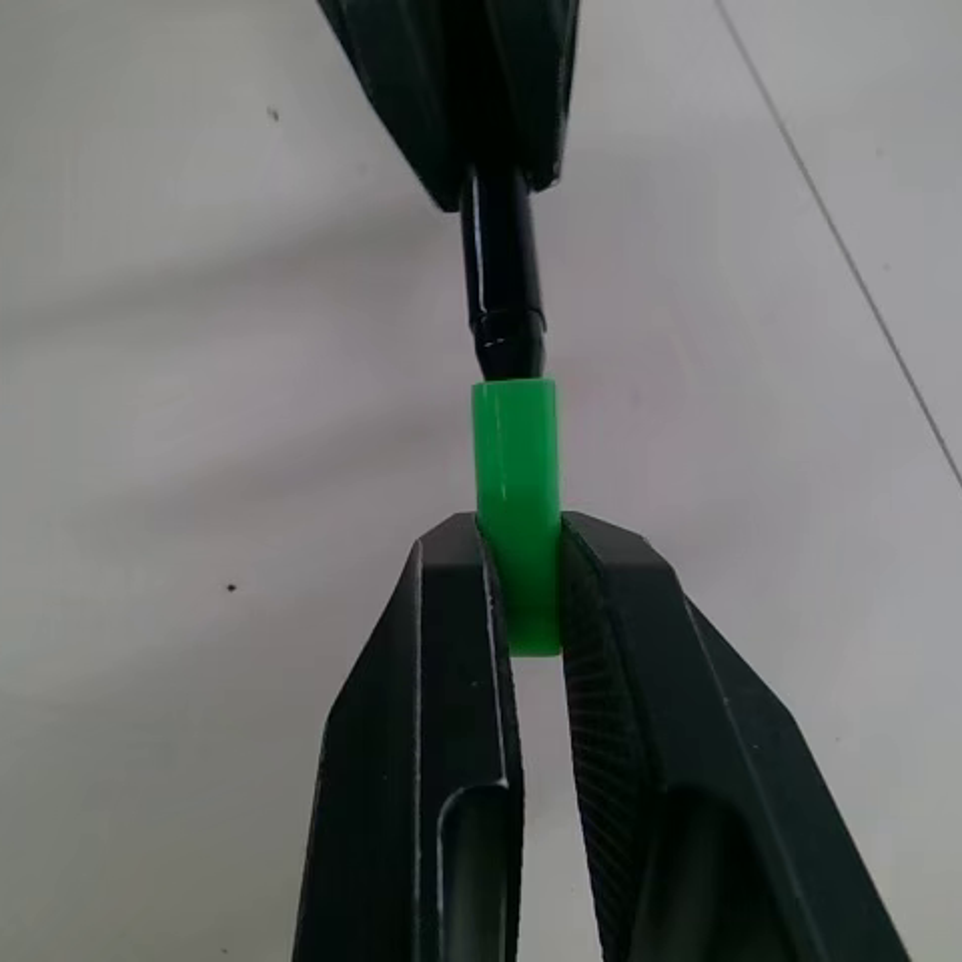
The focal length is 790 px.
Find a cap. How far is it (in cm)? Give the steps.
Location: (516, 490)
Opposite edges: (514, 380), (525, 657)
Size in pixels = sqrt((525 - 514)^2 + (657 - 380)^2) = 277 px
Physical size: about 3.4 cm
Depth = focal length * physical size / size in pixels = 790 * 3.4 / 277 = 9.7 cm
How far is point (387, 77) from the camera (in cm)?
10.0
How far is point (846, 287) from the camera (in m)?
0.274
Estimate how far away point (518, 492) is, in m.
0.095
